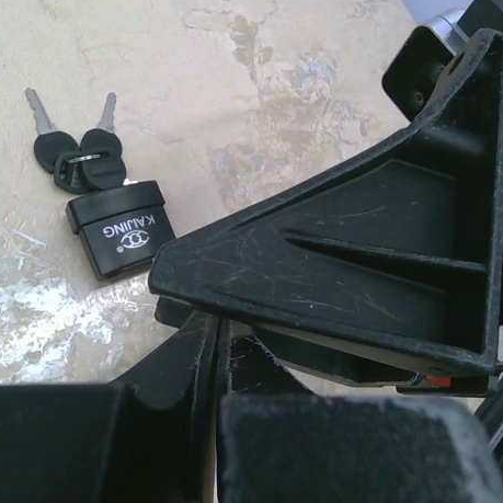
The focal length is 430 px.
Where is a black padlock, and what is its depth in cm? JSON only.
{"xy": [121, 224], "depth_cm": 25.0}
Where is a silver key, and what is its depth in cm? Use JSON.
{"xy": [45, 125], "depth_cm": 27.5}
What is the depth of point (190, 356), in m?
0.096
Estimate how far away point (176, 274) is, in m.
0.105
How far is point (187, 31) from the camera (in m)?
0.361
